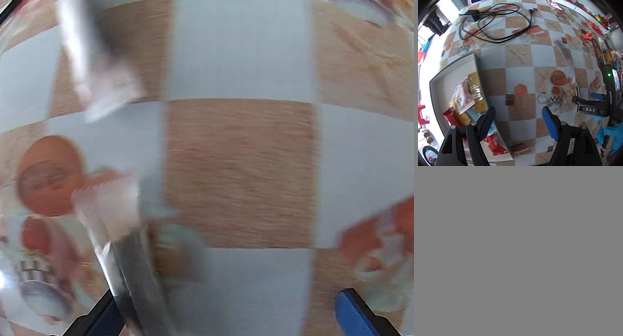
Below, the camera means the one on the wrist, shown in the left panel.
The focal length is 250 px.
40 mm — is the spot at [209, 77] closer than that to the camera? Yes or no?

no

Tell me how far into the scene the spot at [311, 22] sits, measured from the camera. No need to be exact.

101 mm

What distance separates the spot at [207, 108] from the spot at [218, 289]? No need to be exact.

82 mm

For this image, determine the depth of the spot at [218, 289]. No need to be exact.

105 mm

what is distance between the spot at [209, 77] and the spot at [284, 232]
No need to be exact.

76 mm

Find the depth of the spot at [207, 108]. No need to be exact.

107 mm

From the viewpoint of this shot, is the spot at [284, 232] under 45 mm away? Yes or no?

no

For the log: distance between the spot at [132, 37] and the spot at [311, 22]? No need to be exact.

88 mm

